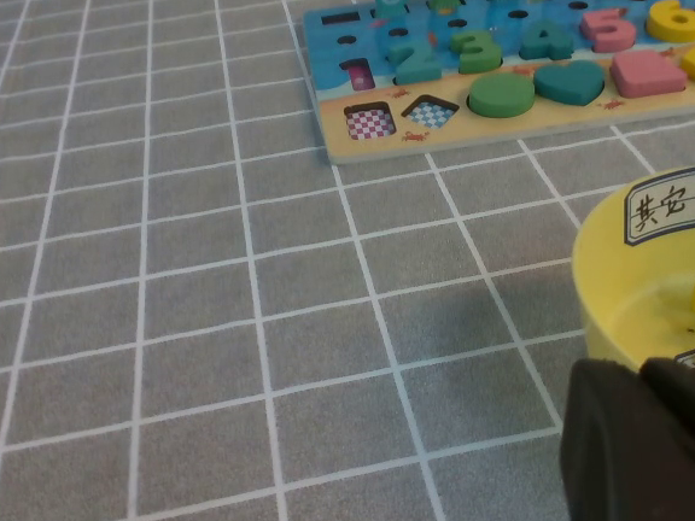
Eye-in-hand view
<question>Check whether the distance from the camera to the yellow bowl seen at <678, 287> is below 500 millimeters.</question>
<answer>Yes.</answer>
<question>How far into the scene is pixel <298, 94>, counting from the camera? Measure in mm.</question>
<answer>436 millimeters.</answer>
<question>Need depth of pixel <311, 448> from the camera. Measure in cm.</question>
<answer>25.3 centimeters.</answer>
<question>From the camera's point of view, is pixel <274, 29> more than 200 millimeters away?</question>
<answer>Yes.</answer>
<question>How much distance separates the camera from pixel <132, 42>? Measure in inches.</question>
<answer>20.2 inches.</answer>
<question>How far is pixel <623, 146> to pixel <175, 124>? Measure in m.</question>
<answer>0.244 meters.</answer>
